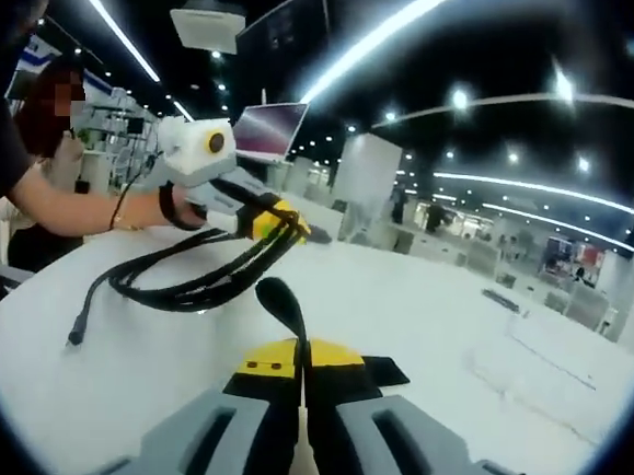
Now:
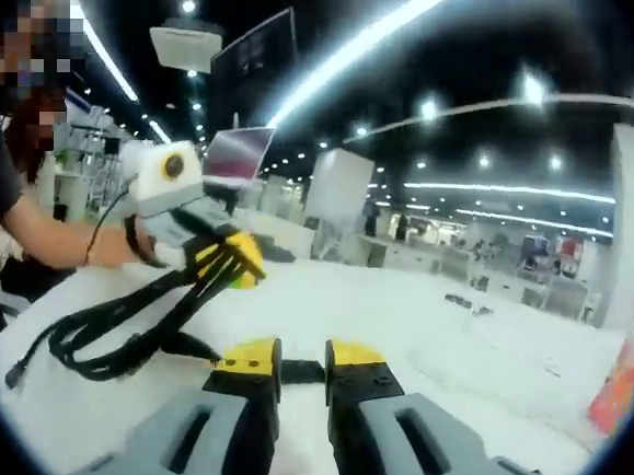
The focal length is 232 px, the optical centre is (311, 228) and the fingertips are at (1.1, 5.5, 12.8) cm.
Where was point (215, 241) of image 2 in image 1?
[263, 208]
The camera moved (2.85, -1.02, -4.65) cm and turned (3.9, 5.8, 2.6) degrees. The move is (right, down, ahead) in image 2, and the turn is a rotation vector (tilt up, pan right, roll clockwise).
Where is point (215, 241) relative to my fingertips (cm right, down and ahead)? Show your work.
Same point in image 1: (263, 208)
Lens distortion: too large to triangulate
Estimated depth ≈ 19.4 cm
Right of the camera ≈ -8.6 cm
Down from the camera ≈ 1.2 cm
Offset = (right, down, depth) − fingertips = (-8.6, 1.2, 19.4) − (1.1, 5.5, 12.8) = (-9.7, -4.3, 6.6) cm
Between the fingers? no
